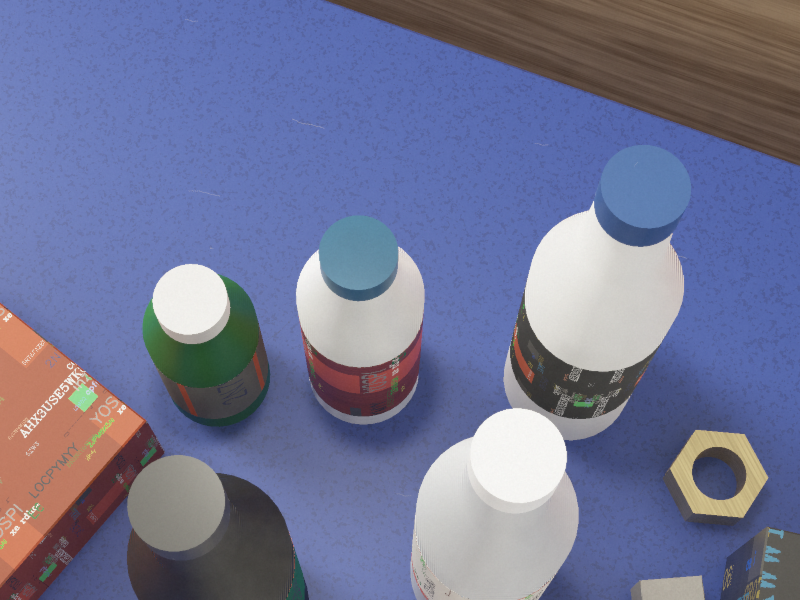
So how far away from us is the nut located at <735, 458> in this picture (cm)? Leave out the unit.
69.5

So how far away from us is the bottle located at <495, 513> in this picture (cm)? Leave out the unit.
49.3

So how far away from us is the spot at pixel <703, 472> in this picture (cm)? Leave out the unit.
70.8

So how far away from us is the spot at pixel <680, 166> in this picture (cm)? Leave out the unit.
50.6

